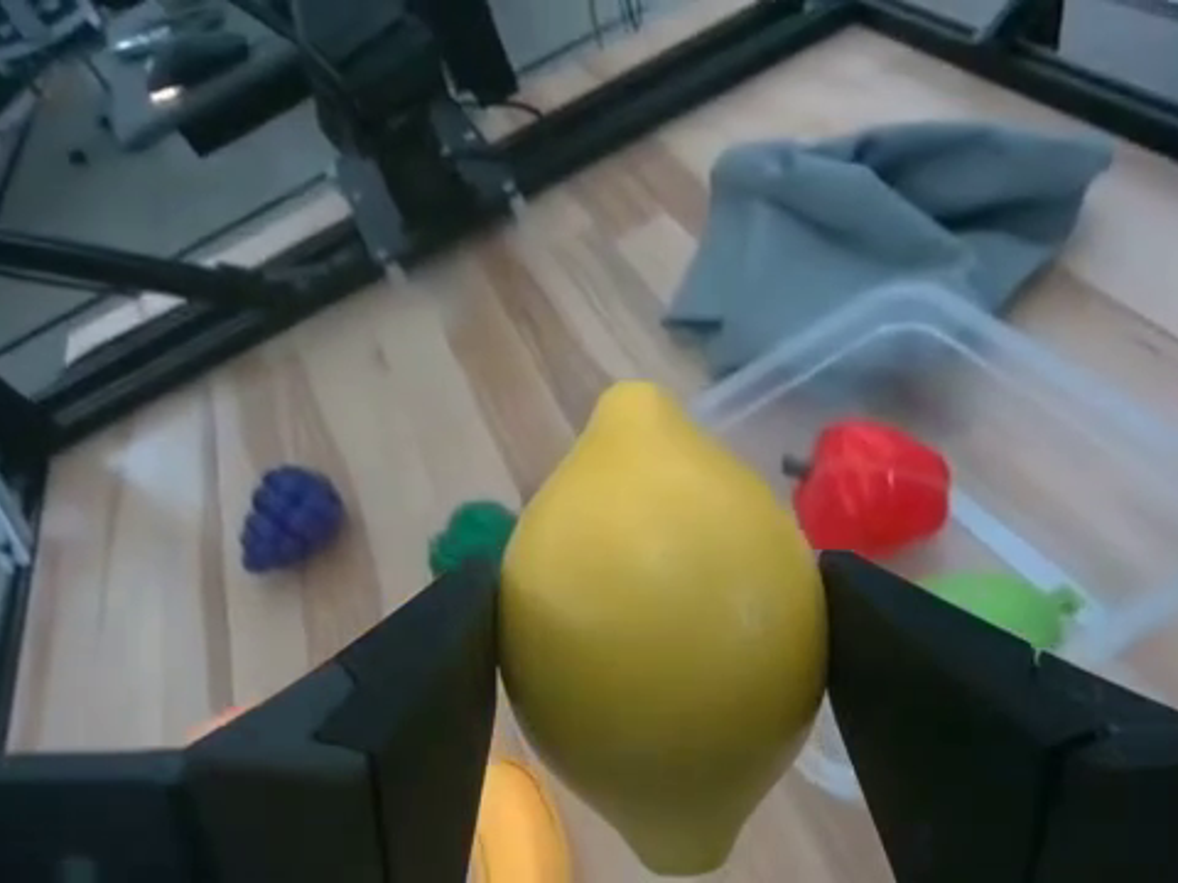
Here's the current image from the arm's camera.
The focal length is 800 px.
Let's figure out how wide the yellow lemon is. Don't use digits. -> Forty-three millimetres.
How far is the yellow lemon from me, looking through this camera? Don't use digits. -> Eighty-eight millimetres.
